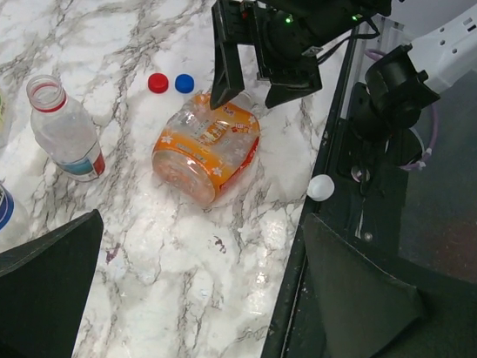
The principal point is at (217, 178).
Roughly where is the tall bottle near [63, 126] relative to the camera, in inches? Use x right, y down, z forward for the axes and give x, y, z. (-5.9, -2.0, 13.0)
